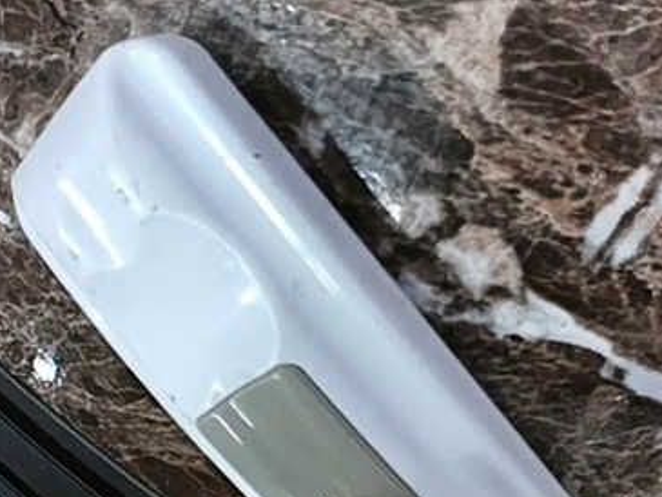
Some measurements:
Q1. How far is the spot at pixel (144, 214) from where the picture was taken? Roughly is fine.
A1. It's 0.09 m away.

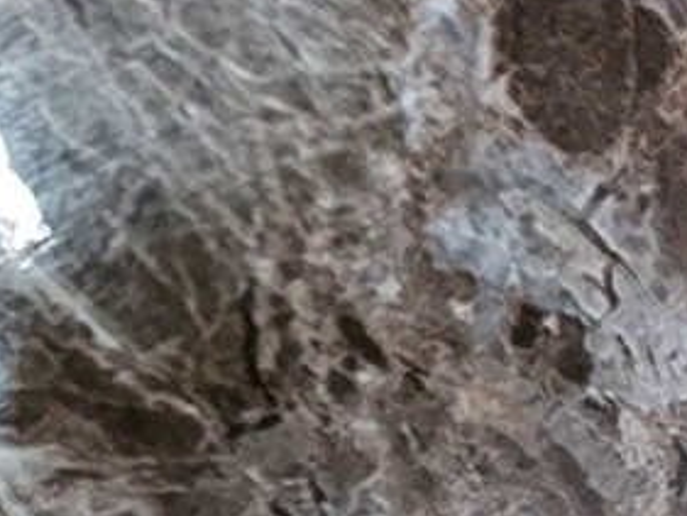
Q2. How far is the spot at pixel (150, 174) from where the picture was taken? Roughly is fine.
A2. It's 0.07 m away.

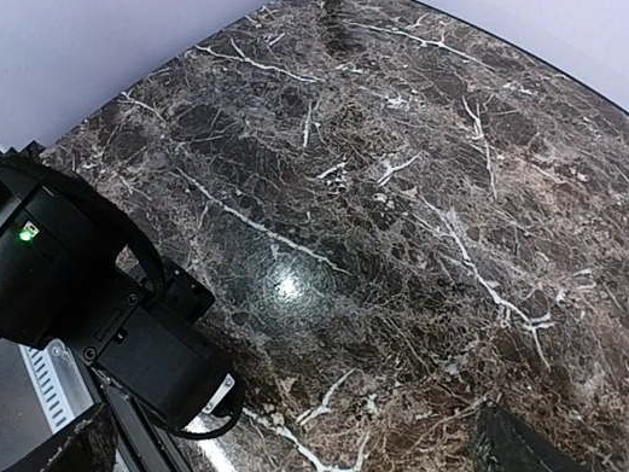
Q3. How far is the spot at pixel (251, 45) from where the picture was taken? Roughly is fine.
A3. It's 0.66 m away.

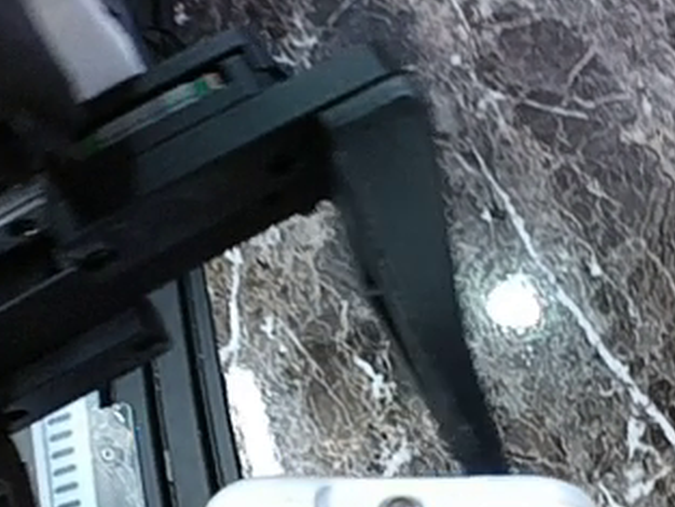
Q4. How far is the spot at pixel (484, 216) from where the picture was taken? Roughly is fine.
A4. It's 0.43 m away.

